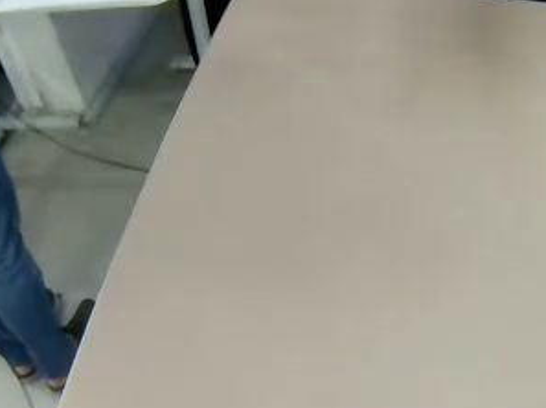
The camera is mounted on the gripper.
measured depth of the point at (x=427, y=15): 39.2 inches
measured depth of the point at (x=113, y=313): 27.5 inches
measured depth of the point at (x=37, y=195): 84.7 inches
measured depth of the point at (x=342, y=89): 35.3 inches
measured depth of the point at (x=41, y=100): 92.7 inches
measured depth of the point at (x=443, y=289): 26.3 inches
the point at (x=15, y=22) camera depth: 82.2 inches
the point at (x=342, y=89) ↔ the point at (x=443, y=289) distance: 13.5 inches
